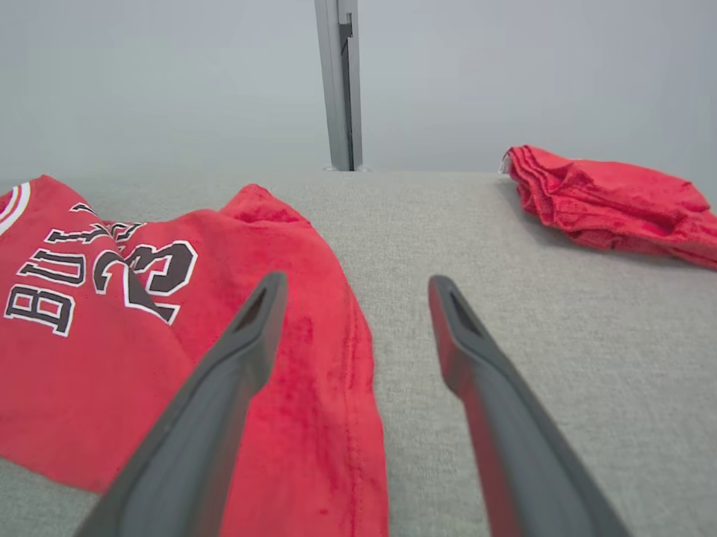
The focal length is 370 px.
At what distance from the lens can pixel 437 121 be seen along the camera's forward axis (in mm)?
638

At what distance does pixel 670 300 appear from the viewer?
239 millimetres

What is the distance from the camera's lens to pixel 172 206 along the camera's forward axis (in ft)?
1.208

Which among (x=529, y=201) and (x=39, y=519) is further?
(x=529, y=201)

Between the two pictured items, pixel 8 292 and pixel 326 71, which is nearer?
pixel 8 292

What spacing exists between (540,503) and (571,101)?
70.1 centimetres

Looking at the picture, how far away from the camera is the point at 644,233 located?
0.253m

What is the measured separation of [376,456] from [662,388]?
0.160m

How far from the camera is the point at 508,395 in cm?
7.2

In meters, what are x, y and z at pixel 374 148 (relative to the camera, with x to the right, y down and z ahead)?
(0.029, -0.229, 0.685)

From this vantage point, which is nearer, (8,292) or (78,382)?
(78,382)

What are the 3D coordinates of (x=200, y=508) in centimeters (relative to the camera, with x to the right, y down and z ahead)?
(-2.4, 3.7, 5.5)

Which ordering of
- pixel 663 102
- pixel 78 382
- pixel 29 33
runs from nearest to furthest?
1. pixel 78 382
2. pixel 663 102
3. pixel 29 33

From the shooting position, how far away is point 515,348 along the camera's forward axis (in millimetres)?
214

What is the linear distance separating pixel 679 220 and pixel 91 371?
40.0 centimetres

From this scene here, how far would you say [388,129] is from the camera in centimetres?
65.9

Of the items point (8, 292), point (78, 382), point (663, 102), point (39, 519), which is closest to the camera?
point (39, 519)

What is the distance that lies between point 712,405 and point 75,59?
0.958m

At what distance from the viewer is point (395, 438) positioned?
0.582ft

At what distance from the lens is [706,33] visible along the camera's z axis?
0.506m

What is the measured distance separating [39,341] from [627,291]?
0.390 metres

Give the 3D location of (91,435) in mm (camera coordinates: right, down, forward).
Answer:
(-136, 85, 182)

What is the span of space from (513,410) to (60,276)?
307 millimetres
